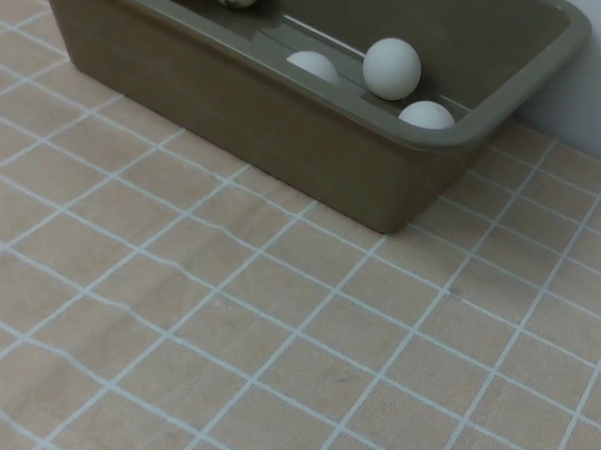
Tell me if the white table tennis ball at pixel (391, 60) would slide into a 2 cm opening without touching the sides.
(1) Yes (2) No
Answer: (2)
